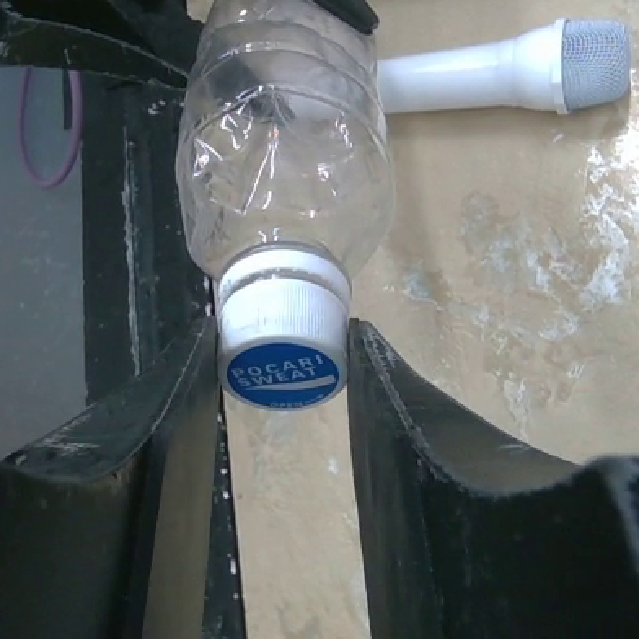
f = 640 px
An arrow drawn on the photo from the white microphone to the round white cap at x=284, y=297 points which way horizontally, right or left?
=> Left.
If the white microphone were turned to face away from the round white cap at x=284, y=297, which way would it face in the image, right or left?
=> Right.
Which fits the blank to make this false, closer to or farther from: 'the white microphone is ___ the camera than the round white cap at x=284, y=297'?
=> Closer to.
